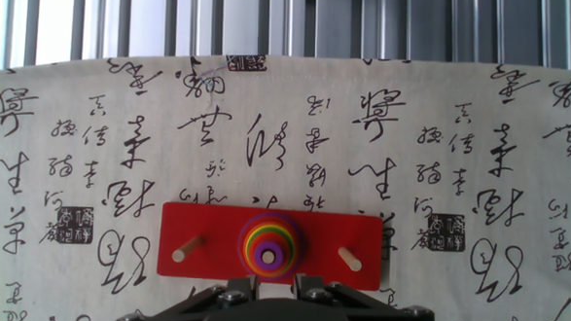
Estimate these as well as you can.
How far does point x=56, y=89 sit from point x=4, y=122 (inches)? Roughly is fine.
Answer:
Roughly 2 inches
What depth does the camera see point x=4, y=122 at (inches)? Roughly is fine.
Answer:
Roughly 14 inches
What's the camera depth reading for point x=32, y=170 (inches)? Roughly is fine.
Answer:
Roughly 14 inches
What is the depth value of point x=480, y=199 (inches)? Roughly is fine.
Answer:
Roughly 14 inches
